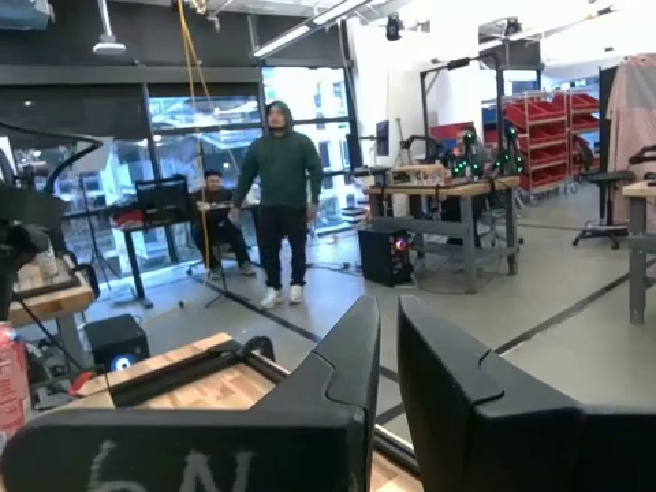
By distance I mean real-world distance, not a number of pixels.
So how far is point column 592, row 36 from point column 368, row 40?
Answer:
2.46 metres
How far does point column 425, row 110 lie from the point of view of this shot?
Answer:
4.16 metres
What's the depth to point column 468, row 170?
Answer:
3.10 metres
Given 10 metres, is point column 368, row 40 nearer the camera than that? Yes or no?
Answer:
Yes
